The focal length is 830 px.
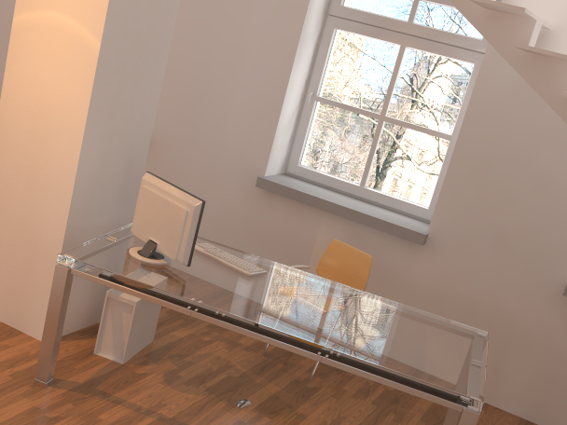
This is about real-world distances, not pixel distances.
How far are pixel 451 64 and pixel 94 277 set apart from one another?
4.62 m

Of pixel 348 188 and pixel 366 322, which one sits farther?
pixel 348 188

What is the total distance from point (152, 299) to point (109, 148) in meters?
1.13

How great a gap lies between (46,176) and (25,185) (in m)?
0.17

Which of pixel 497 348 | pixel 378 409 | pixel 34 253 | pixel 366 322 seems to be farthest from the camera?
pixel 497 348

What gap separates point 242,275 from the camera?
468 centimetres

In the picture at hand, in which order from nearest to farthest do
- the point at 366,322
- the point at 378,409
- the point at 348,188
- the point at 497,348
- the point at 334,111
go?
the point at 366,322 → the point at 378,409 → the point at 497,348 → the point at 348,188 → the point at 334,111

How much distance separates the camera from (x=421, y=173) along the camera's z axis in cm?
795

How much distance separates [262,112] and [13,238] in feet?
7.17

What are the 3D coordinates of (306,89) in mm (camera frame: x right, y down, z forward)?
(173, -943, 6452)

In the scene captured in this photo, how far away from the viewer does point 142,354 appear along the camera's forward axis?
16.7 feet

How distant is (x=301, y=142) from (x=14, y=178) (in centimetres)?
242

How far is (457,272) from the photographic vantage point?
5.76 meters

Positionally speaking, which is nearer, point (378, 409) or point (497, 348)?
point (378, 409)

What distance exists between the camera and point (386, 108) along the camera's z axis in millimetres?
6200

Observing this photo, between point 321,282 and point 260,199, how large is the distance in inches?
60.6

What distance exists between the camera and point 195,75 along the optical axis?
644 centimetres

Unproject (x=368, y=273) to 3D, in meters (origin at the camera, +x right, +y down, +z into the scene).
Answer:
(0.56, 0.40, 5.47)

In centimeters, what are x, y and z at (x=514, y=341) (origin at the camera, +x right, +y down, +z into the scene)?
(156, 88, 566)

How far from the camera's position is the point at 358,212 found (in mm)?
5925

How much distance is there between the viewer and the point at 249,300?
4.31 metres

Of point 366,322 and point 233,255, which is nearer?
point 366,322

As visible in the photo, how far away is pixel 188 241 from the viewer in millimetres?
4402
